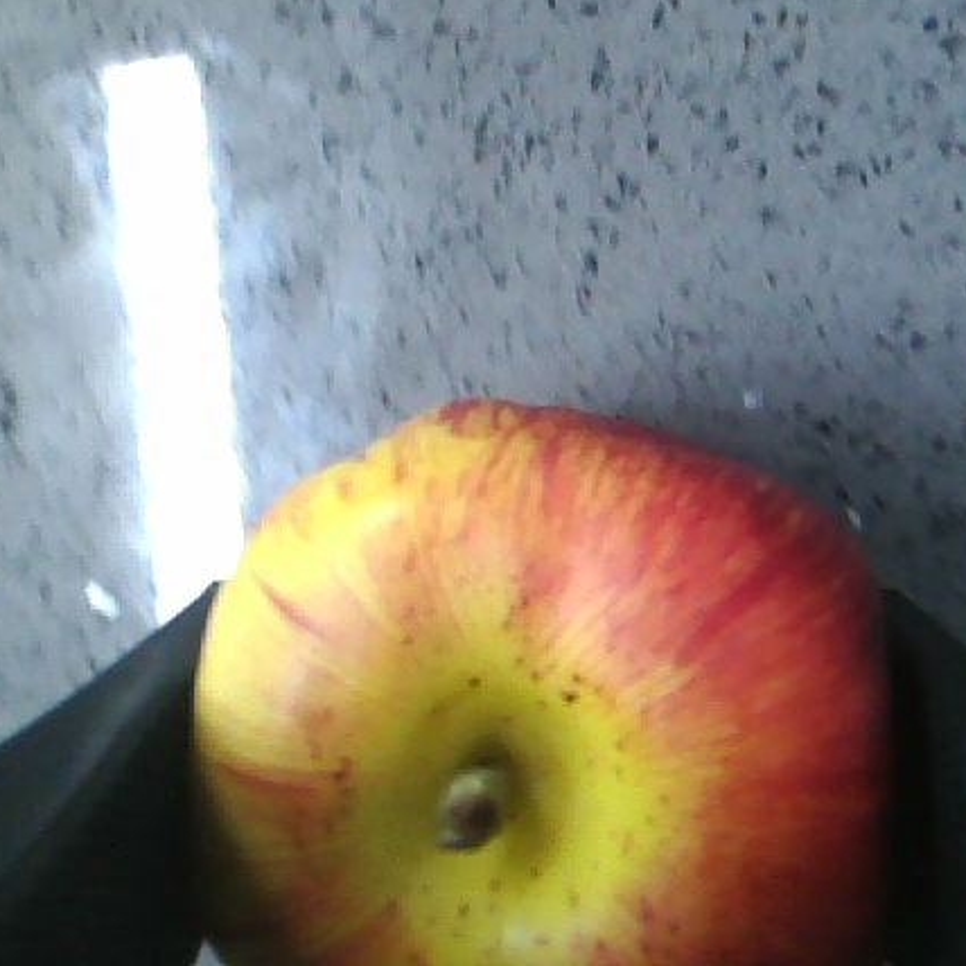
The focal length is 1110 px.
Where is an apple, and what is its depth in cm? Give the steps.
Location: (545, 682)
Edges: (197, 682), (885, 682)
Size in the image = 885 - 197 = 688 px
Real size ≈ 6.0 cm
Distance = focal length · real size / size in the image = 1110 · 6.0 / 688 = 9.7 cm
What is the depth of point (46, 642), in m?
0.167
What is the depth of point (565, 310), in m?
0.153
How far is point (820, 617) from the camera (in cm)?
9.5
